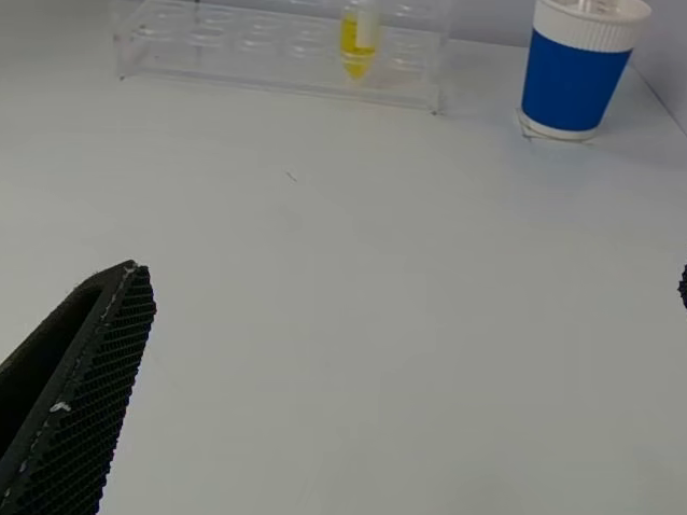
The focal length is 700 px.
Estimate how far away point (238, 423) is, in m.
0.27
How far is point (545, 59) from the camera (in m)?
0.48
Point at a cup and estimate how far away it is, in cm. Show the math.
Pixel: (579, 40)
Edge pixels: (570, 139), (592, 12)
Apparent size = √((592 − 570)² + (139 − 12)²) = 129 px
Actual size ≈ 8.8 cm
Distance = focal length × actual size ÷ apparent size = 700 × 8.8 ÷ 129 = 47.8 cm
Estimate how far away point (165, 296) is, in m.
0.33
